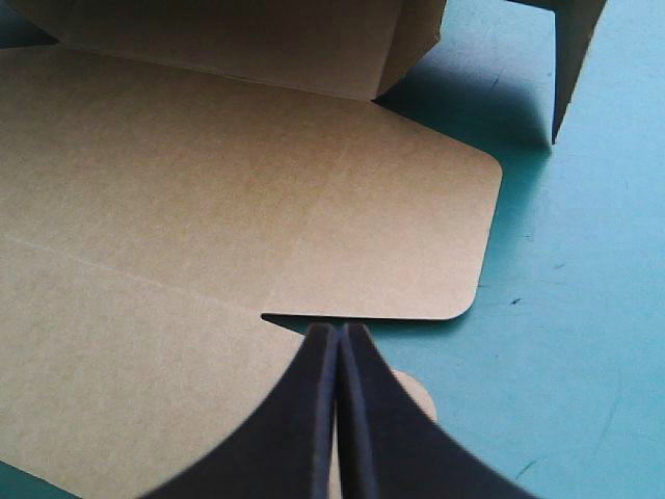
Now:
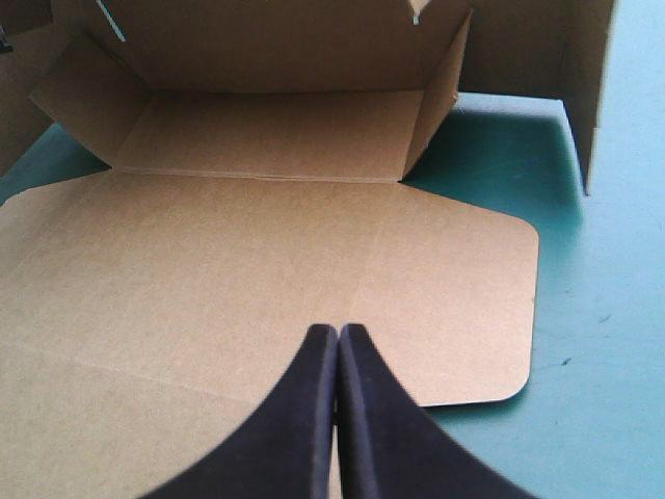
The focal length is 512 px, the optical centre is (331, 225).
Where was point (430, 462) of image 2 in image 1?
on the gripper
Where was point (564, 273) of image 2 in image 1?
[521, 210]
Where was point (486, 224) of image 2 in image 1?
[454, 154]
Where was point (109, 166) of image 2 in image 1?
[57, 41]
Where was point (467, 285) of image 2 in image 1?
[426, 210]
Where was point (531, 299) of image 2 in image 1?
[486, 230]
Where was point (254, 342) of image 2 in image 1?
[204, 240]
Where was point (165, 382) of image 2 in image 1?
[105, 268]
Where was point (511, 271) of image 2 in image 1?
[471, 202]
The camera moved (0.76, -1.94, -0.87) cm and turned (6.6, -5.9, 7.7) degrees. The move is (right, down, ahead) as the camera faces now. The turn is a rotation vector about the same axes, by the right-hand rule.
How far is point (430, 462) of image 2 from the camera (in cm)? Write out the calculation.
Same point in image 1: it moves with the camera, so can't triangulate
Estimated depth ≈ 6.8 cm
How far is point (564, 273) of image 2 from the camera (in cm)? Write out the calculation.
Same point in image 1: (521, 210)
Lens distortion: small
Without the rotation = (521, 210) rotated by (-6.6, 5.9, -7.7) degrees = (584, 239)
Parallax in y = 239 − 273 = -34 px
Pixels from centre = 239 − 225 = 14 px
Depth = (focal length × move down − pixels from centre × move ahead) / parallax = (512 × (-1.94) − 14 × (-0.87)) / (-34) = (-993.28 − (-12.18)) / (-34) = -981.1 / (-34) = 28.9 cm
